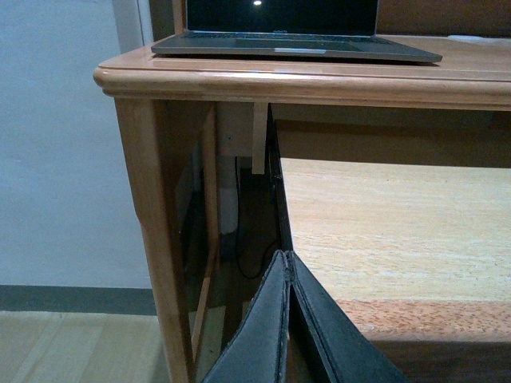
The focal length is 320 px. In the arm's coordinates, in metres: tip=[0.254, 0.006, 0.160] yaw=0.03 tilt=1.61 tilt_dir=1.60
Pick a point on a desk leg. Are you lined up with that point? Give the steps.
Desk leg: at (160, 131)
Where the gripper would land if lowered vertically: (271, 382)
Offset right in the image ~ -0.101 m
Offset up in the image ~ 0.232 m
Image right, in the arm's axes = (cos(yaw), sin(yaw)) = (cos(0.03), sin(0.03)) = (1.000, 0.030)
Image up, in the arm's axes = (-sin(yaw), cos(yaw)) = (-0.030, 1.000)
Move = offset right * image right + offset up * image up = -0.101 * (1.000, 0.030) + 0.232 * (-0.030, 1.000) = (-0.108, 0.229) m
Goal = tip + move = (0.254, 0.006) + (-0.108, 0.229) = (0.146, 0.235) m
Distance to move = sqrt((-0.108)**2 + 0.229**2) = 0.253 m
Lined up (within 0.02 m)? 0.253 >= 0.02, so no
